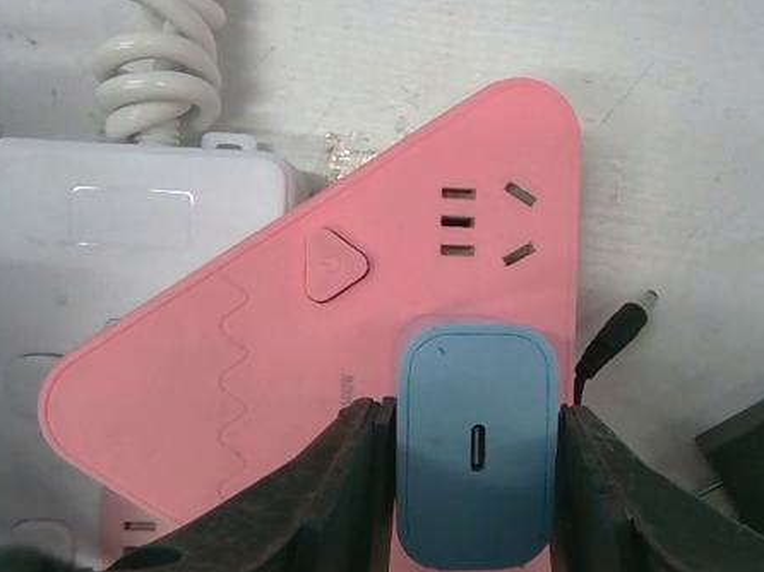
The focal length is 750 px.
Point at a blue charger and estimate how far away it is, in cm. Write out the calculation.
Location: (477, 369)
Edges: (470, 569), (482, 324)
Apparent size = √((482 - 470)² + (569 - 324)²) = 245 px
Physical size ≈ 4.6 cm
Depth = focal length × physical size / apparent size = 750 × 4.6 / 245 = 14.1 cm
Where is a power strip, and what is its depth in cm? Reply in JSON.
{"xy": [103, 214], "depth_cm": 17.8}
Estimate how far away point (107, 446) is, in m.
0.161
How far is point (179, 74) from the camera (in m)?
0.196
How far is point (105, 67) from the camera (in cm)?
19.9
